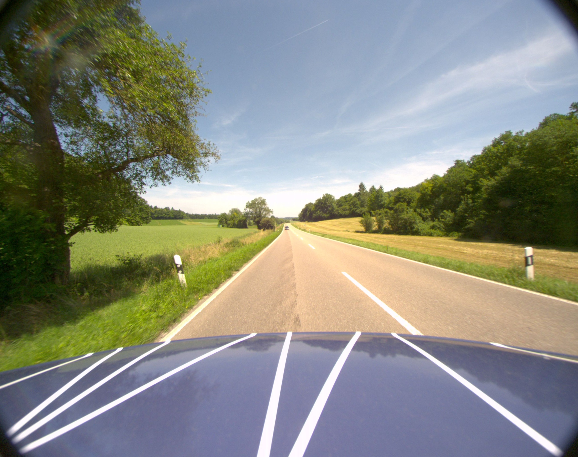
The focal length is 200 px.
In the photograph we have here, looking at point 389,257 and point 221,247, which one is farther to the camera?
point 221,247

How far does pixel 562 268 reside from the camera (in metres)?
12.1

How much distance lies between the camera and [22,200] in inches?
206

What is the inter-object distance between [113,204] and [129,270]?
162 inches

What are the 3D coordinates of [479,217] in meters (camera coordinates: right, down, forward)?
(37.78, -2.67, 40.60)

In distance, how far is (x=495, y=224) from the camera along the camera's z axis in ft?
121

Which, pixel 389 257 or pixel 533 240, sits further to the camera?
pixel 533 240

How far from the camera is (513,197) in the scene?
3164cm

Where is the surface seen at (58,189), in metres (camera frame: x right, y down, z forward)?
(-6.70, -1.19, 5.87)

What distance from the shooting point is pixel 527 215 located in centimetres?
2968

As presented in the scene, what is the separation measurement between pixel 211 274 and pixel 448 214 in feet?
186

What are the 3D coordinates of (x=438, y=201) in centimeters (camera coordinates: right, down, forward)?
(3810, -736, 5194)

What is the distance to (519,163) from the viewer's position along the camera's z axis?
29882mm

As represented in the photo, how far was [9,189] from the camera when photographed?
507 cm

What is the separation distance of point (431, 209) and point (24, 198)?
2572 inches

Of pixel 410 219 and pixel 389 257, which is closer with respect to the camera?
pixel 389 257

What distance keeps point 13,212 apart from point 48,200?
3.31 feet

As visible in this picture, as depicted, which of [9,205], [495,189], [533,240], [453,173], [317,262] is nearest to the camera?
[9,205]

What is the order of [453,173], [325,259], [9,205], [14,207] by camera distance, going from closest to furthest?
1. [14,207]
2. [9,205]
3. [325,259]
4. [453,173]

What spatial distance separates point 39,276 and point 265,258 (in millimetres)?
7826

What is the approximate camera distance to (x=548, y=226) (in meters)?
26.7

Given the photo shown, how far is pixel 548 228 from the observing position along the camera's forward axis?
27.6 m

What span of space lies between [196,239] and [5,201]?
82.3 feet
